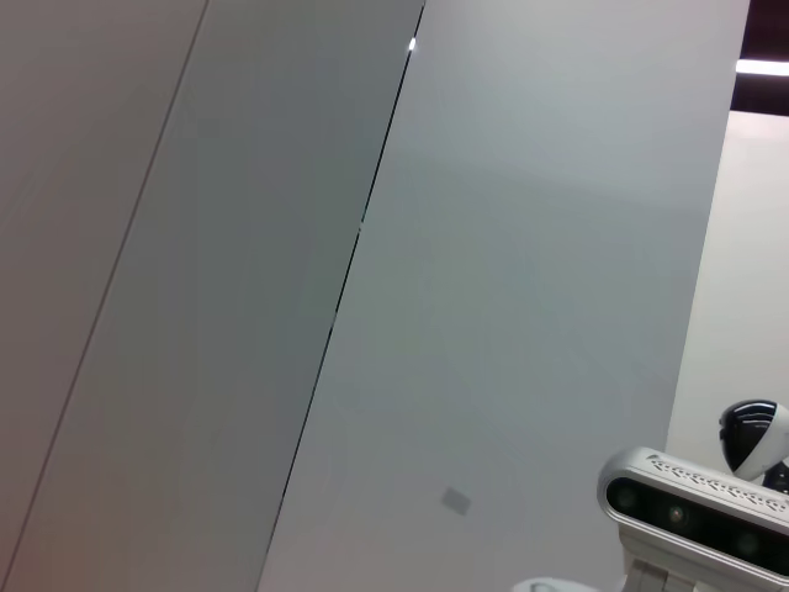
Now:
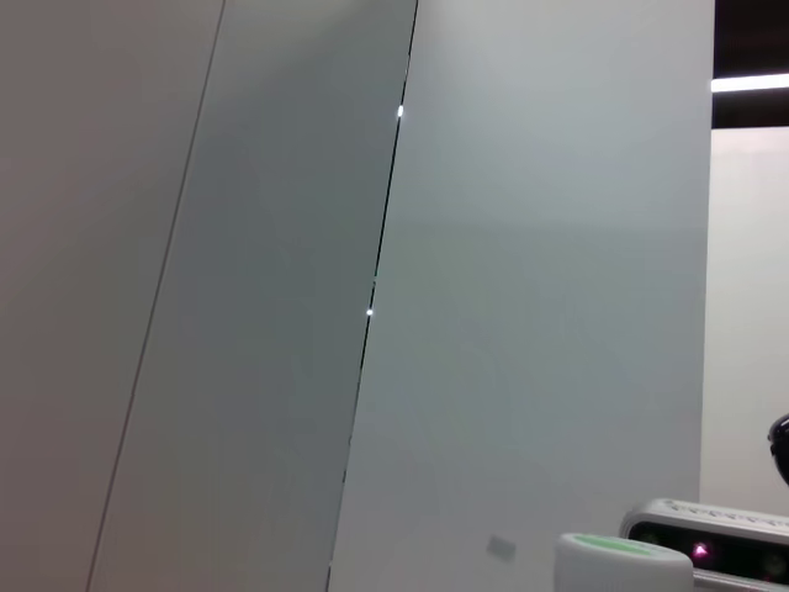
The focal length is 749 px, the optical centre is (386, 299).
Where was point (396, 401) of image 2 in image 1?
[369, 343]
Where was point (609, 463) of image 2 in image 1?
[575, 431]
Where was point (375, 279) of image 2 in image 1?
[363, 215]
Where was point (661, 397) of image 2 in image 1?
[637, 372]
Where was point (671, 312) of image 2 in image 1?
[660, 288]
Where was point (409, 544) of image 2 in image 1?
[364, 486]
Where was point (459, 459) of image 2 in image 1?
[425, 409]
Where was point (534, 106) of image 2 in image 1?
[552, 55]
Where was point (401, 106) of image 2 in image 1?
[413, 39]
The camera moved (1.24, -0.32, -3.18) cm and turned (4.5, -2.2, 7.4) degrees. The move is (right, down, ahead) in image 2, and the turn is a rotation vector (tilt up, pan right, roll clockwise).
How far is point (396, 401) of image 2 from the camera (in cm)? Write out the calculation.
Match in image 1: (369, 343)
Lens distortion: small
With the camera's turn undone = (369, 343) rotated by (-4.5, 2.2, -7.4) degrees = (407, 402)
Parallax in x = 407 - 396 = 11 px
Pixels from centre = 407 - 386 = 21 px
Depth = (focal length · move right - pixels from centre · move ahead) / parallax = (749 · 1.24 - 21 · (-3.18)) / 11 = (928.76 - (-66.78)) / 11 = 995.54 / 11 = 90.5 cm
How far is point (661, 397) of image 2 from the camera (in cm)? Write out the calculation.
Match in image 1: (637, 372)
Lens distortion: small
With the camera's turn undone = (637, 372) rotated by (-4.5, 2.2, -7.4) degrees = (683, 397)
Parallax in x = 683 - 661 = 22 px
Pixels from centre = 683 - 386 = 297 px
Depth = (focal length · move right - pixels from centre · move ahead) / parallax = (749 · 1.24 - 297 · (-3.18)) / 22 = (928.76 - (-944.46)) / 22 = 1873.22 / 22 = 85.1 cm
